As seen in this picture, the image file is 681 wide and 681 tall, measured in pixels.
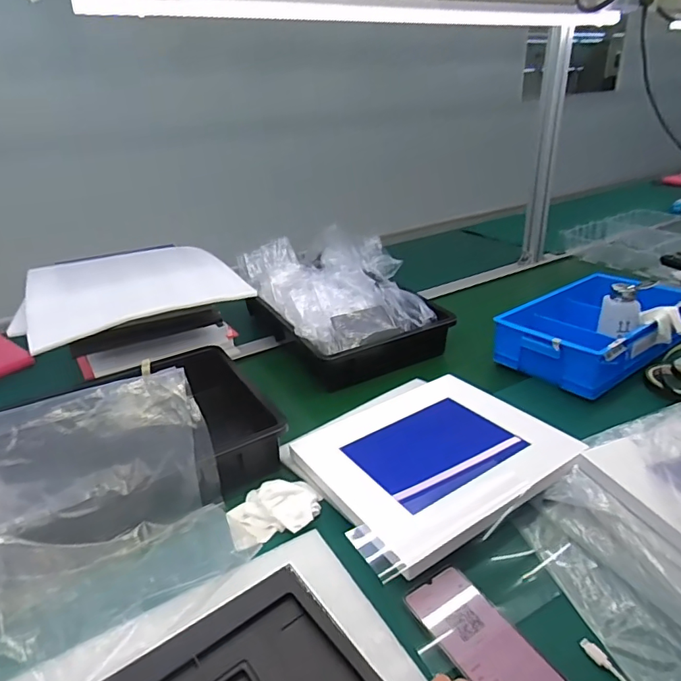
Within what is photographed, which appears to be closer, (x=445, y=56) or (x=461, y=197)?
(x=445, y=56)

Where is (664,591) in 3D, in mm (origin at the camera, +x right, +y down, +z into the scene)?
(305, 237, 473)

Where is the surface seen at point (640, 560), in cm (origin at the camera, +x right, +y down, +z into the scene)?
(29.9, 21.9, 50.0)

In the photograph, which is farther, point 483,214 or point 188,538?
point 483,214

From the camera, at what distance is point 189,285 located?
82.5cm

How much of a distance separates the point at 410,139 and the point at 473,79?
1.075 feet

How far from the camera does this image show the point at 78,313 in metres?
0.746

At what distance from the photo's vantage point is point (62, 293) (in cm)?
80.4

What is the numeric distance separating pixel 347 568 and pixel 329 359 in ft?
1.140

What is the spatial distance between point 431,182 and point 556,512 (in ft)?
4.433

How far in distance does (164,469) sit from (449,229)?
4.579 ft

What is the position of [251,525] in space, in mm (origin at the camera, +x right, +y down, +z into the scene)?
(-105, 218, 593)

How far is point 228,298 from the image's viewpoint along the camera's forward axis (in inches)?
31.44

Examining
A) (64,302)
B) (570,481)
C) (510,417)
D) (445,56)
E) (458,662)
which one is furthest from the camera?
(445,56)

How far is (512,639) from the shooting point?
460 millimetres

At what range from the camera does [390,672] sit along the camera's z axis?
43.9cm

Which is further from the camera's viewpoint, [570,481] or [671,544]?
[570,481]

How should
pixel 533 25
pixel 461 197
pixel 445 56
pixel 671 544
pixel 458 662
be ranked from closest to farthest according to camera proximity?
pixel 458 662
pixel 671 544
pixel 533 25
pixel 445 56
pixel 461 197

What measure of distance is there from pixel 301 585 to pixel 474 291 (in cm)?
123.0

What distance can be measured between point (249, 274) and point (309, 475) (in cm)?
54.3

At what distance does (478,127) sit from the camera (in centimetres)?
147.5

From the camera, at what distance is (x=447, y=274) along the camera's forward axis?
6.028 ft

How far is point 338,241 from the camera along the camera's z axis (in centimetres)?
112.7
